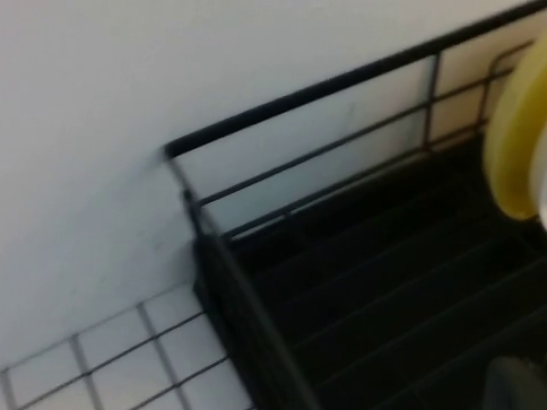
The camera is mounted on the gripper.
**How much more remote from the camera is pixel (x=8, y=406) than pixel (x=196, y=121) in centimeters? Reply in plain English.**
The additional distance from the camera to pixel (x=8, y=406), beyond pixel (x=196, y=121), is 6.9 centimetres.

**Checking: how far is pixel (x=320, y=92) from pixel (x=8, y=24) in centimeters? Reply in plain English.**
The actual distance between pixel (x=320, y=92) and pixel (x=8, y=24) is close to 19.9 centimetres.

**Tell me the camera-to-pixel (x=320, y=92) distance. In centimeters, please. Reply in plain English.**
Along the camera's viewing axis, pixel (x=320, y=92) is 44.8 centimetres out.

